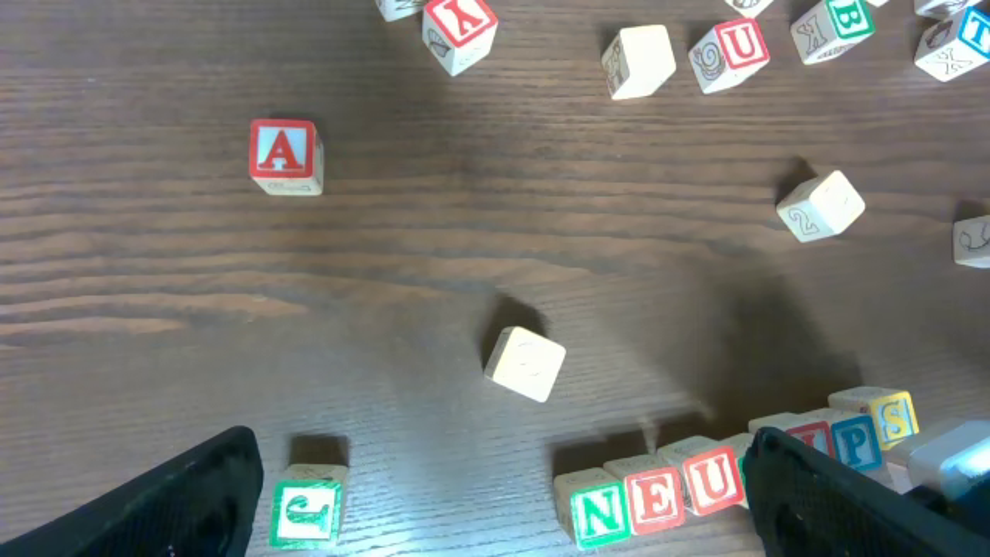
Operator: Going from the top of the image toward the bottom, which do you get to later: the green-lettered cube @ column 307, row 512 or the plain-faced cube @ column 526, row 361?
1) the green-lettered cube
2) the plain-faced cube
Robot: 1)
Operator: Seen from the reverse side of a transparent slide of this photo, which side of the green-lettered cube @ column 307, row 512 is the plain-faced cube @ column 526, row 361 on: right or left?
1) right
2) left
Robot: 2)
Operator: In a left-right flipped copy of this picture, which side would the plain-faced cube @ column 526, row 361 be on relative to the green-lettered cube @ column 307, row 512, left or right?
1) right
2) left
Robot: 2)
